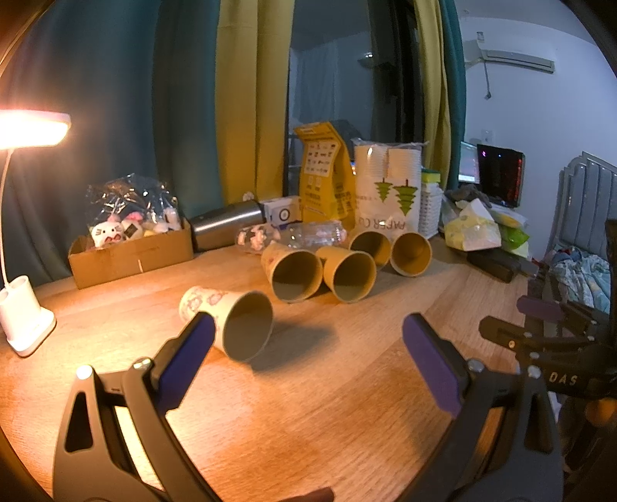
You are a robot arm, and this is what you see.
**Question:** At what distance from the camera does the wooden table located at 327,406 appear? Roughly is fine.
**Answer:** 0.17 m

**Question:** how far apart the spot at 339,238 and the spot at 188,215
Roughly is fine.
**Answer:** 0.33 m

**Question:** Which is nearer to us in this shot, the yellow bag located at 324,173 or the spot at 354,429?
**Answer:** The spot at 354,429

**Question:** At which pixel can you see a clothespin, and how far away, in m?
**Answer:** This image doesn't seem to have a clothespin in it.

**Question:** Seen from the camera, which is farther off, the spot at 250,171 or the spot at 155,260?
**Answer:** The spot at 250,171

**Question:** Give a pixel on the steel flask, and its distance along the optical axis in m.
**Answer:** 228,227, 0.47 m

